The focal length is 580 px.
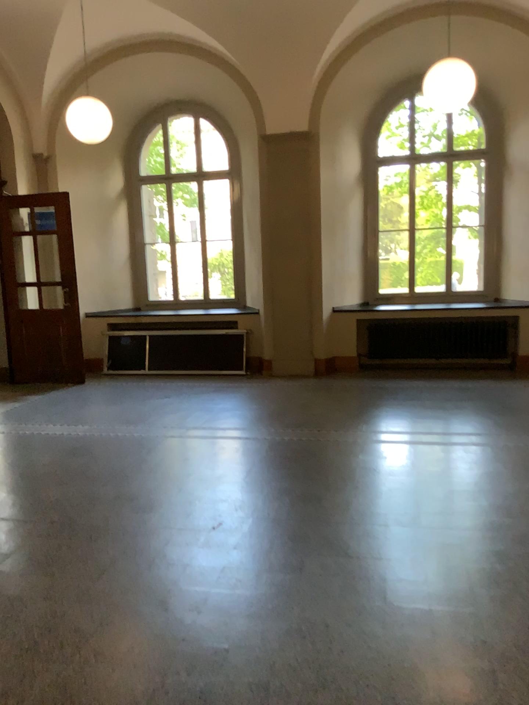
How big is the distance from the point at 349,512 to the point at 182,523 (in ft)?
3.34

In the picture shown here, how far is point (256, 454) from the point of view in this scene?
473 centimetres

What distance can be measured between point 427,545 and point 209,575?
1.16 m

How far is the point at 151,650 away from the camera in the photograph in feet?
7.62

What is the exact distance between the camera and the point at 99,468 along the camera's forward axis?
14.8 ft

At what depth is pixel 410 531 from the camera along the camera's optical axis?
10.7 feet

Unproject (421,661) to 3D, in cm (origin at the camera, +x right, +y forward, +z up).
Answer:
(60, 220, -119)

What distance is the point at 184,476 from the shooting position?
428 cm

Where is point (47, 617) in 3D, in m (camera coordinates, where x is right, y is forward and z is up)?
(-0.96, 2.58, -1.20)

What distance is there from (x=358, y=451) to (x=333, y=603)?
2.15m

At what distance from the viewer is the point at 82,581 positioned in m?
2.87

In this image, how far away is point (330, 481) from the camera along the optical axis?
4070mm

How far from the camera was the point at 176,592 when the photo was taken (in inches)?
108

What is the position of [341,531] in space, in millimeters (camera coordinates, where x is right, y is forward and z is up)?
(442, 3299, -1055)

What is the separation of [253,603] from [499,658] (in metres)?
1.02

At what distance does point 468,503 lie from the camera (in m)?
3.62
